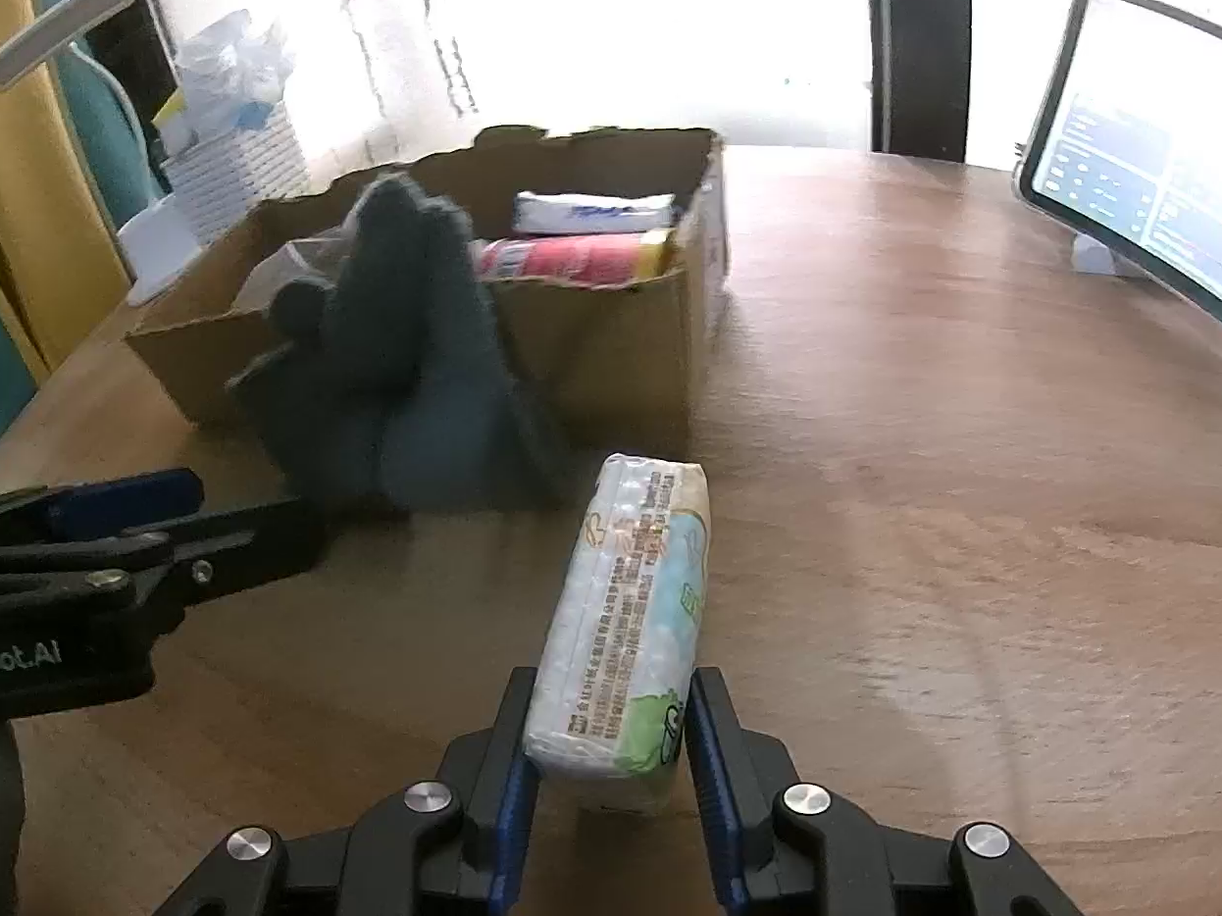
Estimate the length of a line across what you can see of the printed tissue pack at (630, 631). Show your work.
True span ≈ 2.5 cm
Opposite edges: (552, 616), (696, 645)
Span in pixels = √((696 − 552)² + (645 − 616)²) = 147 px
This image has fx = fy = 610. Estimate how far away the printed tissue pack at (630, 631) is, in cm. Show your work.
Depth = focal length × true span ÷ span in pixels = 610 × 2.5 ÷ 147 = 10.4 cm
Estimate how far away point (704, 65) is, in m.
0.38
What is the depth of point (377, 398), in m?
0.16
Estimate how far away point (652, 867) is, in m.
0.12
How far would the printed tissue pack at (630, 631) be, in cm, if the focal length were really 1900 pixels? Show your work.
Depth = focal length × true span ÷ span in pixels = 1900 × 2.5 ÷ 147 = 32.3 cm
